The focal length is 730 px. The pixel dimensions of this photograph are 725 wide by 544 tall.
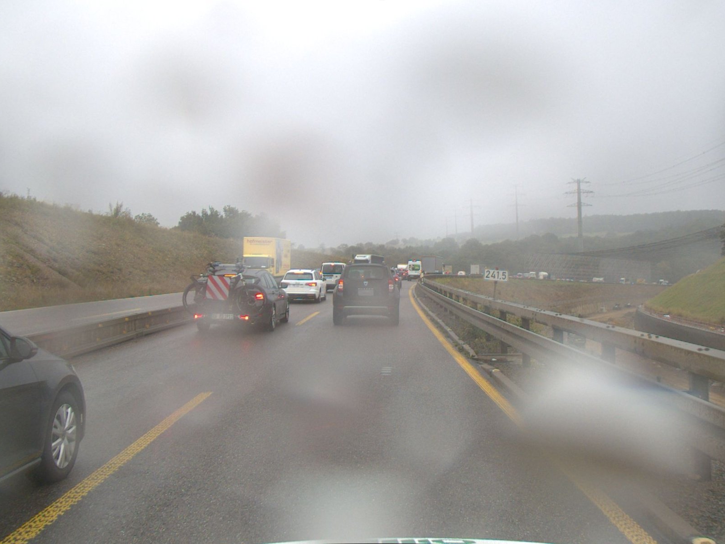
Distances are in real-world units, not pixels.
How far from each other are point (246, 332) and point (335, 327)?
11.1 ft

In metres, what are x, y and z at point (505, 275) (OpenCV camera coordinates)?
(3.11, 0.08, 15.88)

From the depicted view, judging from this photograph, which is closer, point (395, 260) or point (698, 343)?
point (698, 343)

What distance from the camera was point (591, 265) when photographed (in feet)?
50.9

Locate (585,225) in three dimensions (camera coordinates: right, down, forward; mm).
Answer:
(4739, -930, 15435)

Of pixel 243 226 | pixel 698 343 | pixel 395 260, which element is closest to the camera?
pixel 698 343

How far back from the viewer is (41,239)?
164 feet

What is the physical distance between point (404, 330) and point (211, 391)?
24.6ft

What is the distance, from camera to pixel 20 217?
51.5 meters

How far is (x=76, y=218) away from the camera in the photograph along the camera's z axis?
6340cm

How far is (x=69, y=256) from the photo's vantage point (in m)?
50.5

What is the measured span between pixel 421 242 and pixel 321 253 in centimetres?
221

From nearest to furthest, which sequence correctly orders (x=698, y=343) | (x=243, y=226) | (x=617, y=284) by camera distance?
(x=698, y=343) < (x=617, y=284) < (x=243, y=226)

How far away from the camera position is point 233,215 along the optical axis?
16020 millimetres

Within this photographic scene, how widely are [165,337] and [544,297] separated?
8192mm

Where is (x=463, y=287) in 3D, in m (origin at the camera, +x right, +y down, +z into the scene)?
(2.22, 0.33, 16.00)

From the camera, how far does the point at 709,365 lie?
16.4ft

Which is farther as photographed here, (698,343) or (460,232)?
(460,232)

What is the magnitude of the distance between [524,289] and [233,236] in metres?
6.46

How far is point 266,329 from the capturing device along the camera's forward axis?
1608 centimetres

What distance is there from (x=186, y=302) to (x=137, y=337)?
1.21 metres

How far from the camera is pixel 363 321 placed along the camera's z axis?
1896 cm

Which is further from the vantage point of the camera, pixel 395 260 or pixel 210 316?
pixel 395 260
